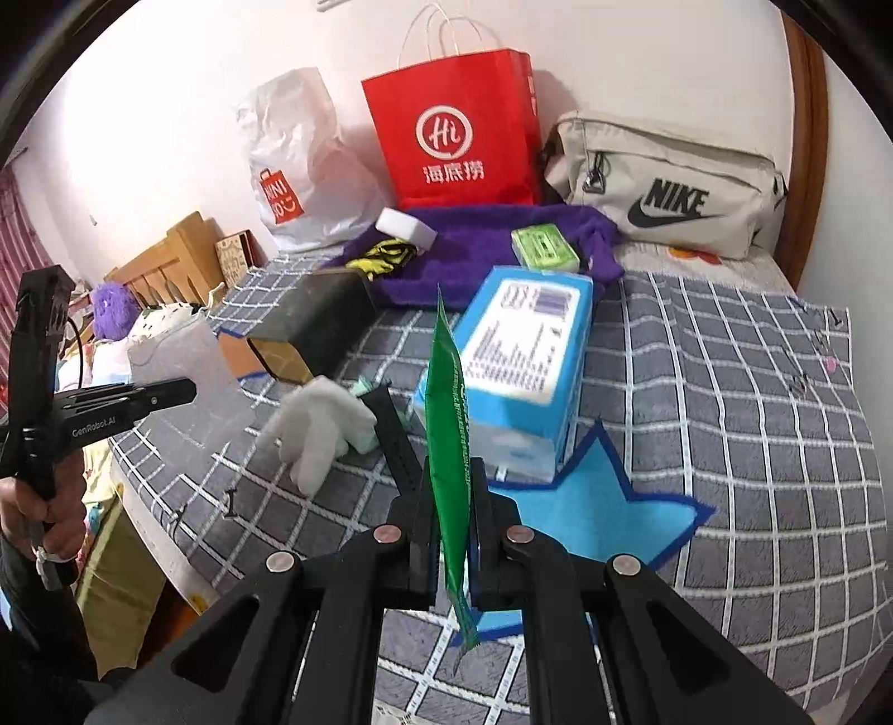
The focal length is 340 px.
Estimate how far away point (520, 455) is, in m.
0.20
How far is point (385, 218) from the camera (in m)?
0.37
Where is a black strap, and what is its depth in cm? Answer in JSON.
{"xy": [398, 441], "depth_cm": 24.9}
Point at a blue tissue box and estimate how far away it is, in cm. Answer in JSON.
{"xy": [519, 357], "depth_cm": 21.3}
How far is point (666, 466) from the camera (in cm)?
19.3
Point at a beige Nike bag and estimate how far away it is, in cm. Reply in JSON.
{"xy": [665, 190], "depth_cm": 33.2}
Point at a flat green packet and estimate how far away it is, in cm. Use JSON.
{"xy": [445, 402], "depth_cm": 8.5}
